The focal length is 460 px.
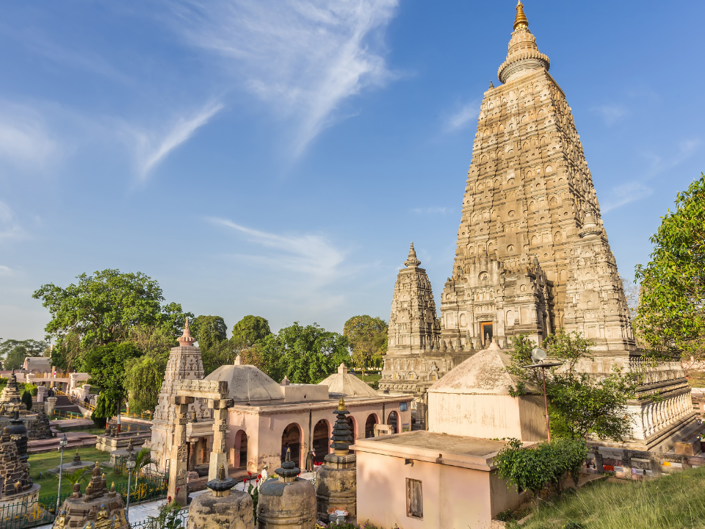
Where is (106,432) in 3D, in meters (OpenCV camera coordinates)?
(-16.52, 11.29, 30.59)

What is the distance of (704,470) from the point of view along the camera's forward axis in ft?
46.4

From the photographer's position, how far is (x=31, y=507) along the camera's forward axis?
14.9 meters

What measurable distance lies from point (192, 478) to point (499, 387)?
41.4 feet

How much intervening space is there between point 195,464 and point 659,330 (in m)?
18.5

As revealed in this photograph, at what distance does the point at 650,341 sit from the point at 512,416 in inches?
172

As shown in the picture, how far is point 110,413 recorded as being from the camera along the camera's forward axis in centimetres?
3616

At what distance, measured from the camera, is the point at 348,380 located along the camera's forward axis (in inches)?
1207

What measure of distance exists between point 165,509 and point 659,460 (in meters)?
19.7

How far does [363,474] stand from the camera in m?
13.9

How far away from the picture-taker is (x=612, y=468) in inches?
746

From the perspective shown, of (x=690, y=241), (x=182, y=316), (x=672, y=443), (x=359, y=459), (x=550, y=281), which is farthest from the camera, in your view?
(x=182, y=316)

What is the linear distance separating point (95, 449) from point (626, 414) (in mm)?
29489

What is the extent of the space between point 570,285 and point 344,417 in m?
21.7

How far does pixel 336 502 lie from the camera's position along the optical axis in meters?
14.3

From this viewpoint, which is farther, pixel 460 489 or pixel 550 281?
pixel 550 281

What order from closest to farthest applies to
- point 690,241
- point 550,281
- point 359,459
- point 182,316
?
point 690,241, point 359,459, point 550,281, point 182,316

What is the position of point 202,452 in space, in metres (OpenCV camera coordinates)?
(-6.95, 8.68, 21.10)

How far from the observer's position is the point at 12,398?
33.5m

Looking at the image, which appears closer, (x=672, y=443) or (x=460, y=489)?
(x=460, y=489)

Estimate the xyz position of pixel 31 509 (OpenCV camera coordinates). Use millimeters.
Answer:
(-10537, 8035, 14880)

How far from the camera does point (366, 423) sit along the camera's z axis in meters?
28.4

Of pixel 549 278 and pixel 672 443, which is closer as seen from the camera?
pixel 672 443
